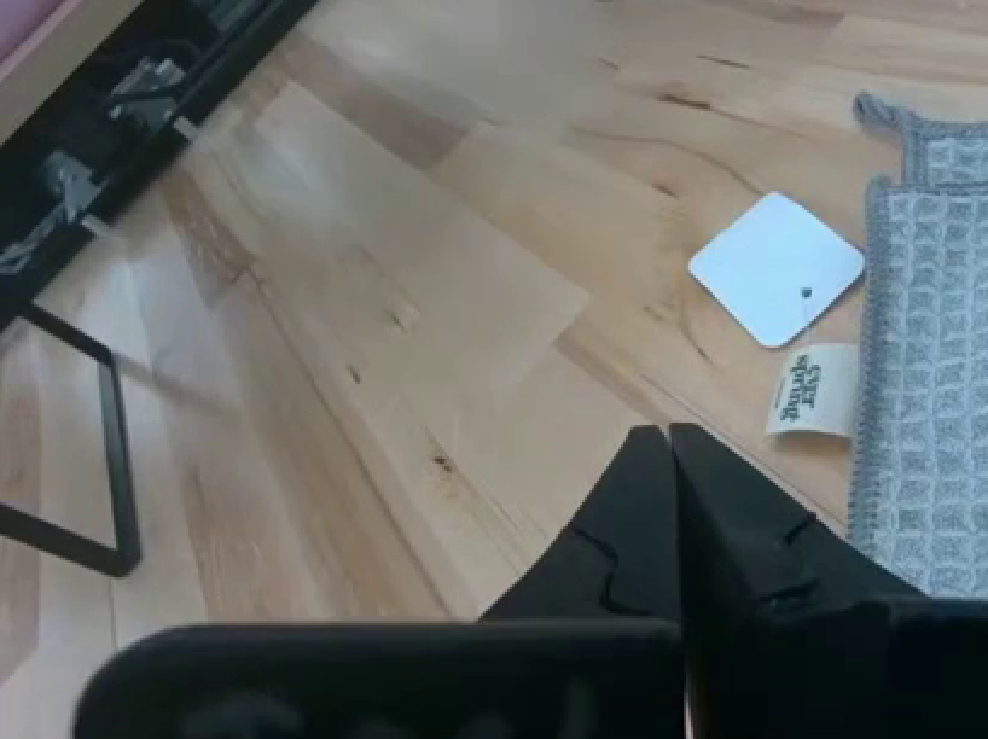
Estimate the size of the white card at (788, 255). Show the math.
Real span ≈ 3.6 cm
Opposite edges: (731, 311), (823, 222)
Apparent span = √((823 - 731)² + (311 - 222)²) = 128 px
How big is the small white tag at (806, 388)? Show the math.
Real span ≈ 1.9 cm
Opposite edges: (777, 387), (855, 390)
Apparent span = √((855 - 777)² + (390 - 387)²) = 78 px
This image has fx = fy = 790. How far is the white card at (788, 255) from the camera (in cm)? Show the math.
Distance from the camera = focal length · real span / apparent span = 790 · 3.6 / 128 = 22.2 cm
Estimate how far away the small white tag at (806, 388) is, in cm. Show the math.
Distance from the camera = focal length · real span / apparent span = 790 · 1.9 / 78 = 19.2 cm
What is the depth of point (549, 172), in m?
0.317
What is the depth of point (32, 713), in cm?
30.7
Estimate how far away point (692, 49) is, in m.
0.310
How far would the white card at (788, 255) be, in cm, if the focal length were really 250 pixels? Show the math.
Distance from the camera = focal length · real span / apparent span = 250 · 3.6 / 128 = 7.0 cm
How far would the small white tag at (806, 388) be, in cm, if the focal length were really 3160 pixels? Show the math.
Distance from the camera = focal length · real span / apparent span = 3160 · 1.9 / 78 = 77.0 cm
